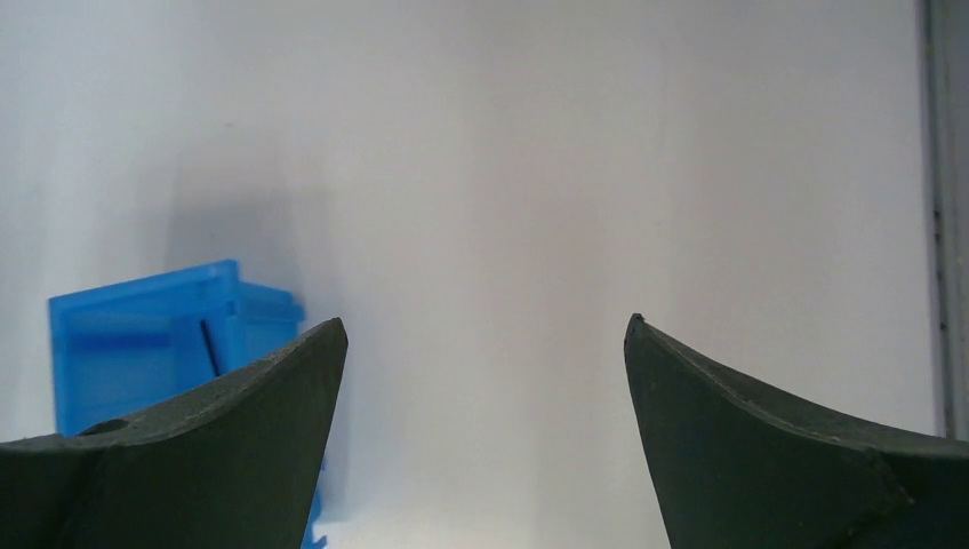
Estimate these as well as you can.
Is the black shaft beyond where the jaws end up after a 40 centimeters advance along their pointing direction? Format: JSON
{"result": false}

How far away is the bin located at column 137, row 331 from the hand's fingertips? [cm] No need to be exact. Format: JSON
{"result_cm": 43}

teleop check: sideways distance from claw to the black shaft? [cm] No need to be exact. Format: JSON Positive means left.
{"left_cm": 27}

